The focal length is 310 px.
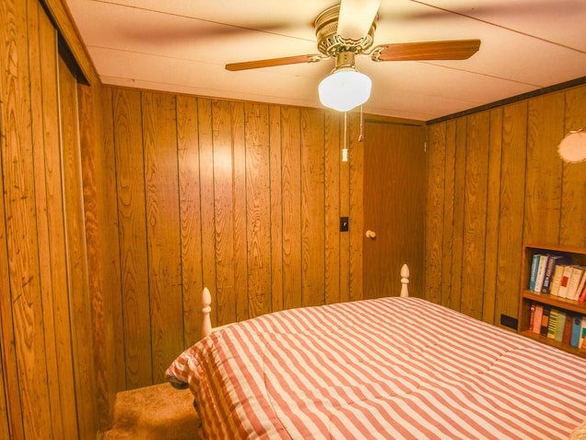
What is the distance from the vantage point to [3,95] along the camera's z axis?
0.75 metres

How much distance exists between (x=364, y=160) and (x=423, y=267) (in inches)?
51.3

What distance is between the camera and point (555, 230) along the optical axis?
218cm

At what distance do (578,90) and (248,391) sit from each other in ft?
8.86

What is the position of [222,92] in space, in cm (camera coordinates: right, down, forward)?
(-52, -94, 225)

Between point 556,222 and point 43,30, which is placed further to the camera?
point 556,222

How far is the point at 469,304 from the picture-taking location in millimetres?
2779

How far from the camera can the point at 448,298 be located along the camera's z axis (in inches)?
117

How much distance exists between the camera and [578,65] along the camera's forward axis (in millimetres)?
1788

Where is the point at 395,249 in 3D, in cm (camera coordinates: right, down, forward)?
(103, 29, 305)

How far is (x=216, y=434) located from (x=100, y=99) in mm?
2064

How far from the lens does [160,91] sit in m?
2.18

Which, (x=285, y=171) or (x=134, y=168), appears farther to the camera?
(x=285, y=171)

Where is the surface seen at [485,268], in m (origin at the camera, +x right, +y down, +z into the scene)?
(1.66, 0.42, 2.64)

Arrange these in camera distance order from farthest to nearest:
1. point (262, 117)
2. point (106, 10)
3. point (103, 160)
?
1. point (262, 117)
2. point (103, 160)
3. point (106, 10)

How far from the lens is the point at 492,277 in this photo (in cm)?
258

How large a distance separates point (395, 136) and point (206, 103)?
180 cm

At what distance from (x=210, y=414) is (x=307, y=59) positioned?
4.83ft

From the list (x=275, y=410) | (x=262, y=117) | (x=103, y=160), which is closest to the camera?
(x=275, y=410)

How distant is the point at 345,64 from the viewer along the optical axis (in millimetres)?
1273

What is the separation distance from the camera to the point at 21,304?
801 mm

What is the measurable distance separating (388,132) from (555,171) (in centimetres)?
133

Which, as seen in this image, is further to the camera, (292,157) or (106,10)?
(292,157)
